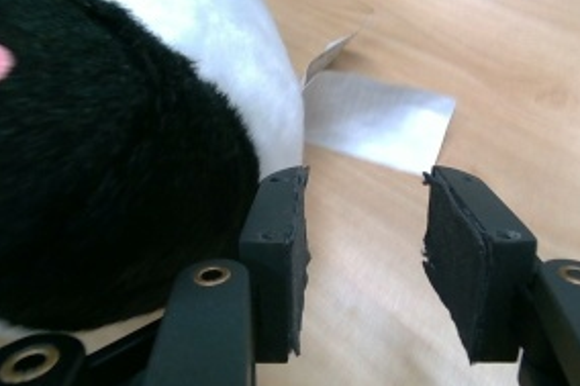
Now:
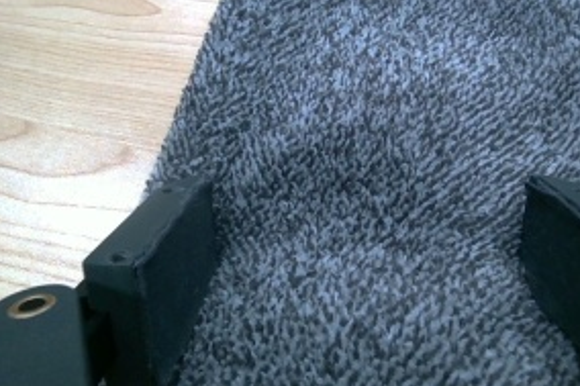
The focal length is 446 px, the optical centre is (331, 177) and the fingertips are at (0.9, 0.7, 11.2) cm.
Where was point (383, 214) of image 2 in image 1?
out of view
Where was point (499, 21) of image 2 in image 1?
out of view
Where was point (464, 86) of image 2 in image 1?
out of view
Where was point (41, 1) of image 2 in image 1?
[576, 121]
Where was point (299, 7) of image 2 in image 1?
out of view
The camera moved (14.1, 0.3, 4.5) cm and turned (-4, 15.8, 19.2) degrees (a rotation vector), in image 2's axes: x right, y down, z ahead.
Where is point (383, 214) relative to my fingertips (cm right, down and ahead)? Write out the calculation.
Match in image 1: out of view, so can't triangulate
Depth ≈ 9.3 cm
Right of the camera = (x - centre x) × depth / focal length = (383 - 331) × 9.3 / 446 = 1.1 cm
Down from the camera = (y - centre y) × depth / focal length = (214 - 177) × 9.3 / 446 = 0.8 cm
Offset = (right, down, depth) - fingertips = (1.1, 0.8, 9.3) - (0.9, 0.7, 11.2) = (0.2, 0.1, -1.9) cm
If I closed now, would that point be between the fingertips? yes
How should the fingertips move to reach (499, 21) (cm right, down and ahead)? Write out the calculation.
Match in image 1: out of view, so can't triangulate
Depth ≈ 11.6 cm
Right of the camera = (x - centre x) × depth / focal length = (499 - 331) × 11.6 / 446 = 4.4 cm
Down from the camera = (y - centre y) × depth / focal length = (21 - 177) × 11.6 / 446 = -4.1 cm
Offset = (right, down, depth) - fingertips = (4.4, -4.1, 11.6) - (0.9, 0.7, 11.2) = (3.5, -4.8, 0.4) cm
If I closed now, would that point be between the fingertips? no
